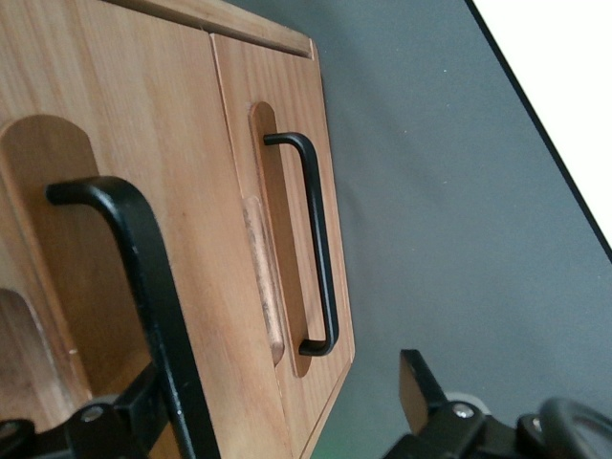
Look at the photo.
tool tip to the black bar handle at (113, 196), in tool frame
5.0 cm to the left, 6.9 cm up and 3.6 cm back
